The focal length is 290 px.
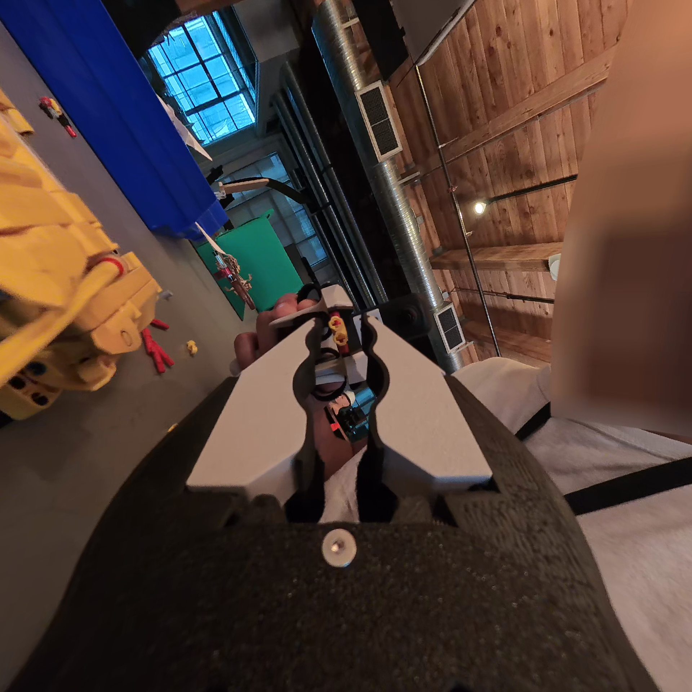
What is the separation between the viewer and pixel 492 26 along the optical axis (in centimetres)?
238.9

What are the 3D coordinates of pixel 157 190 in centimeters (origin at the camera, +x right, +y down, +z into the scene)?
(-25.1, -20.7, 38.7)

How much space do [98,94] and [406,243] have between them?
149.12 inches

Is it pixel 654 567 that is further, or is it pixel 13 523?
pixel 654 567

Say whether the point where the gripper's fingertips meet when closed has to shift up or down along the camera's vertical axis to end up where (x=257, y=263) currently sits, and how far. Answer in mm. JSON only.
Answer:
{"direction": "up", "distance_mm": 375}

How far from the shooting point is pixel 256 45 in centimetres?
432.6

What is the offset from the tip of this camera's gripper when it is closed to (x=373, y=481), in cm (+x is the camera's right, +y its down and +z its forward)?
(2.9, 15.7, 15.2)

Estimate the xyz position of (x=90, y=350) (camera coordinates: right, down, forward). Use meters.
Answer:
(-0.095, 0.002, 0.108)

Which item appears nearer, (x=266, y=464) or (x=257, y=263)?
(x=266, y=464)

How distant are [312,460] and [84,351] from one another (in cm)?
9.7

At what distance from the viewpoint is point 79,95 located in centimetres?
34.2

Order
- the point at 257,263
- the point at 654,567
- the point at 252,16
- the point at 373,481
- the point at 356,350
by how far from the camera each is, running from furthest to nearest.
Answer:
the point at 252,16 → the point at 257,263 → the point at 373,481 → the point at 654,567 → the point at 356,350

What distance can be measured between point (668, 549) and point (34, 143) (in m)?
0.547

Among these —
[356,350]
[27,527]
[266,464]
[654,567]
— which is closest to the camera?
[266,464]

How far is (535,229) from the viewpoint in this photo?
2983 mm

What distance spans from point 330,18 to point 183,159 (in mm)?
3877

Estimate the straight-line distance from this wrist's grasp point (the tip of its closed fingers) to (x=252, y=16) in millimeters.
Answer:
6408

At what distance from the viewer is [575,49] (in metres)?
2.013

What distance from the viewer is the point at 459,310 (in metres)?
4.921

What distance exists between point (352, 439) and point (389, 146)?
332.5 centimetres

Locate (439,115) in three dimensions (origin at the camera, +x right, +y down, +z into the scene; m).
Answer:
(1.065, -2.615, 3.294)

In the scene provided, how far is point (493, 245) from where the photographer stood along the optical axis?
11.801 ft

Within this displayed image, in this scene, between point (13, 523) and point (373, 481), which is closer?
point (13, 523)

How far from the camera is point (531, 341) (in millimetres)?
3701

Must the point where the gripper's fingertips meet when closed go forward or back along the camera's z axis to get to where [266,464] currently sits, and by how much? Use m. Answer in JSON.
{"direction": "back", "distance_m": 0.086}

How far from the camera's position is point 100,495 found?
0.118 m

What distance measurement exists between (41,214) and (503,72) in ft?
11.979
